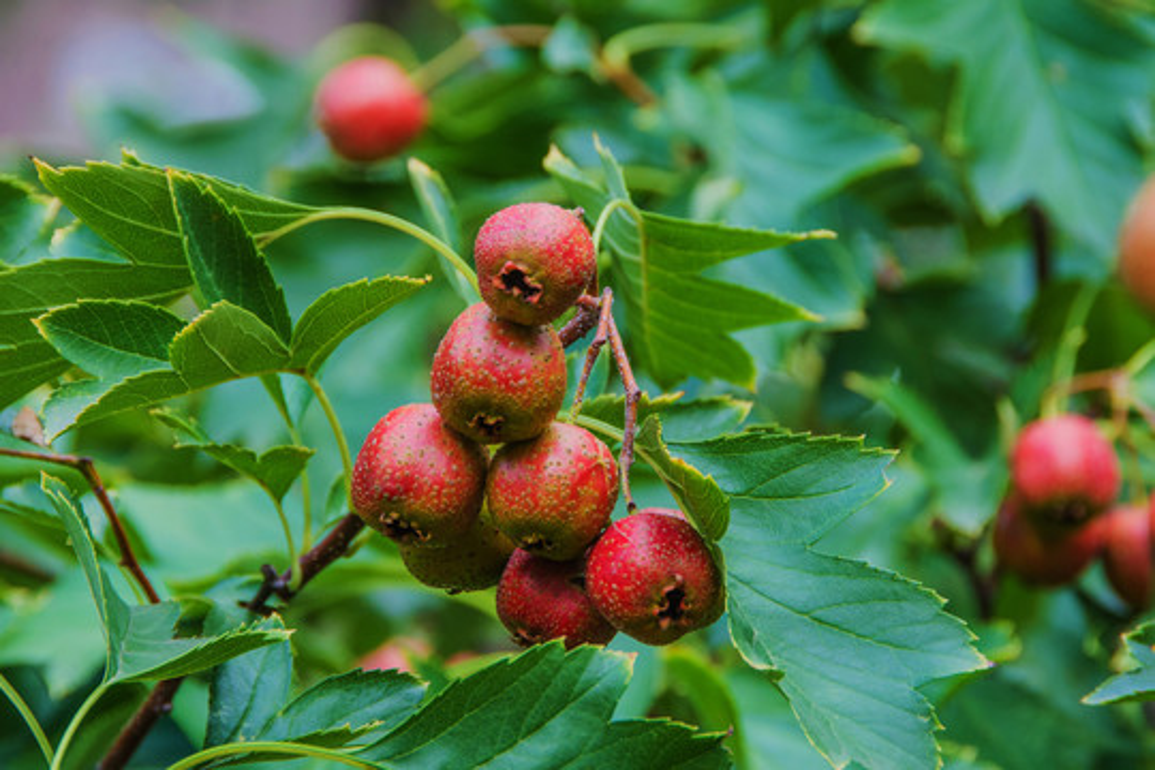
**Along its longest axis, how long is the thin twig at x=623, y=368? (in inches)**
1.2 inches

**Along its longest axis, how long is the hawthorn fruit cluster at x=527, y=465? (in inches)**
2.1 inches

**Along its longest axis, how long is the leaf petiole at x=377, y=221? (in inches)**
1.2 inches

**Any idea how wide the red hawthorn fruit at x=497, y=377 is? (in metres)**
0.017 metres

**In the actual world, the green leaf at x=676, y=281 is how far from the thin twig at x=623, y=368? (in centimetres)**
3.7 centimetres

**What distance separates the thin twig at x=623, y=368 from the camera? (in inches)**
9.5 inches

